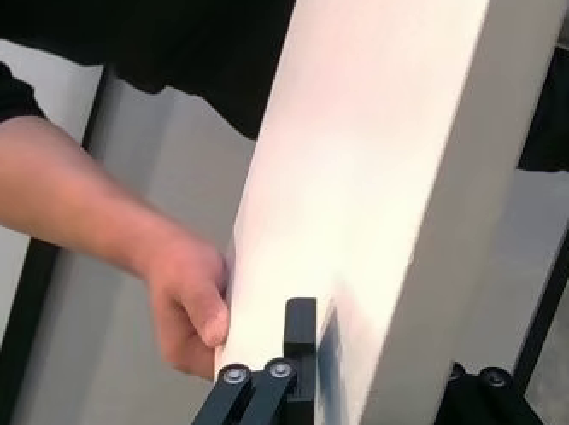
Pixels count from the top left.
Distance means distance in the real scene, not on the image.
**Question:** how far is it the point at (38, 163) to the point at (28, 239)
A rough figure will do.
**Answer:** About 3 ft.

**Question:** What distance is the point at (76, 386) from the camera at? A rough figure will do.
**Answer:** Close to 4 ft.

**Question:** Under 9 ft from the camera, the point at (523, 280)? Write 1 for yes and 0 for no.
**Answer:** 1

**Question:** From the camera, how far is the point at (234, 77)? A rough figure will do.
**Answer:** The point at (234, 77) sits about 2 ft away.

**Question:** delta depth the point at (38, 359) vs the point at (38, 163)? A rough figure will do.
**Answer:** Just about 3 ft.

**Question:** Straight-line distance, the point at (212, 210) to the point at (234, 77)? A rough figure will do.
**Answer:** My estimate is 2 ft.

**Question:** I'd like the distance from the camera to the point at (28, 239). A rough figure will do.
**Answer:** The depth is 4 ft.

